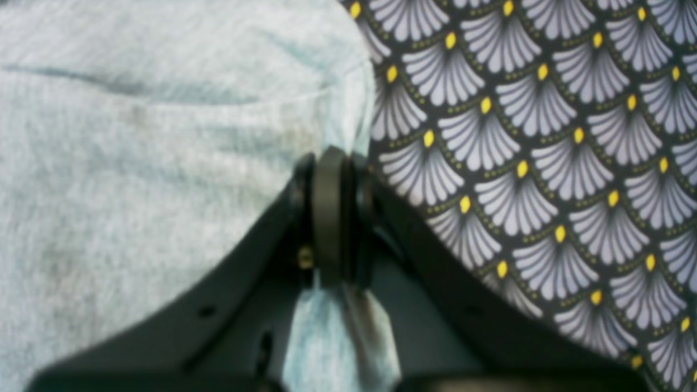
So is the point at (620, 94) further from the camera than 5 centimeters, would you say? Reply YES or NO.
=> YES.
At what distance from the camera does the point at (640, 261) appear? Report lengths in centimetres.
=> Approx. 13.2 centimeters.
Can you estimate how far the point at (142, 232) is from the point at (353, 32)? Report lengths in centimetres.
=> Approx. 10.5 centimeters.
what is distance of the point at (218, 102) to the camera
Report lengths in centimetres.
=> Approx. 11.2 centimeters.
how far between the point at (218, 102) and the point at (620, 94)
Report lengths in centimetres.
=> Approx. 15.9 centimeters.
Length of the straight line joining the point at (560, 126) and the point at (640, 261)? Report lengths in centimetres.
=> Approx. 6.5 centimeters.
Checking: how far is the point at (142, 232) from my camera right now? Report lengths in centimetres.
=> Approx. 11.6 centimeters.
